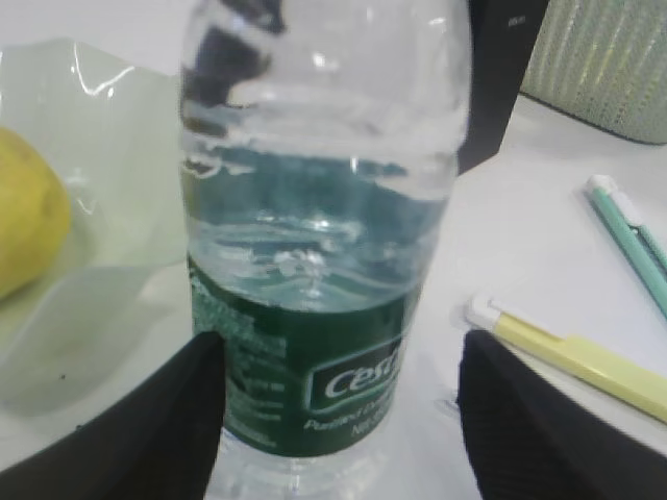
**Question:** With pixel columns counted from the left edge, is the pen @ x=575, y=354's column minus the centre column positive or negative?
**Answer:** positive

**Question:** Between the pen @ x=575, y=354 and the image centre, which has the larger pixel x-coordinate, the centre or the object?
**Answer:** the object

**Question:** The plate @ x=98, y=115 should sit in the middle of the final image. Trimming is not allowed, only adding canvas: which side, right or left?
**Answer:** left

